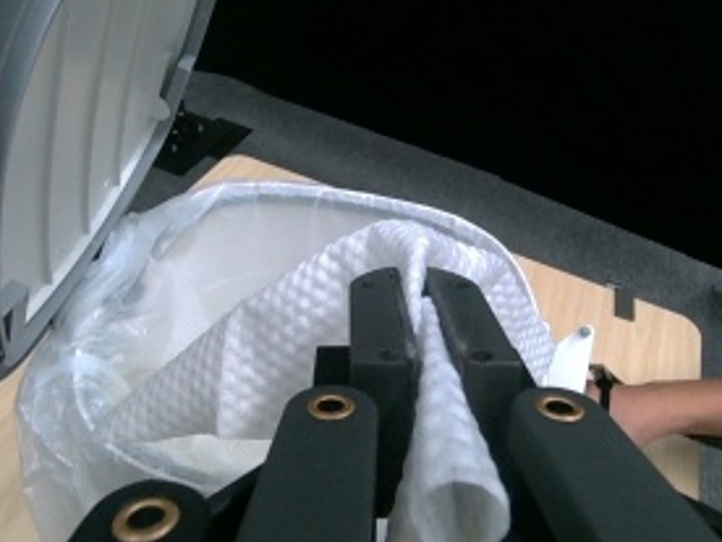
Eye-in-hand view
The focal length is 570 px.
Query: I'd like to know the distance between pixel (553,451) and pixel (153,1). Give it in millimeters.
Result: 219 mm
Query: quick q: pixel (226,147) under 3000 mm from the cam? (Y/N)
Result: Y
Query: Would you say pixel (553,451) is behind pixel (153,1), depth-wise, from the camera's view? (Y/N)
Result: N
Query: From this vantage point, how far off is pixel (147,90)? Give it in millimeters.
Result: 259 mm
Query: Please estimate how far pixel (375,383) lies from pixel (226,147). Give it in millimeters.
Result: 1852 mm
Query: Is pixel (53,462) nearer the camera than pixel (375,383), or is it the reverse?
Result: Pixel (375,383)
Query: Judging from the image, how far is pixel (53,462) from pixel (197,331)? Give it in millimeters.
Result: 126 mm
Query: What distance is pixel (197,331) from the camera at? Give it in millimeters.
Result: 337 mm
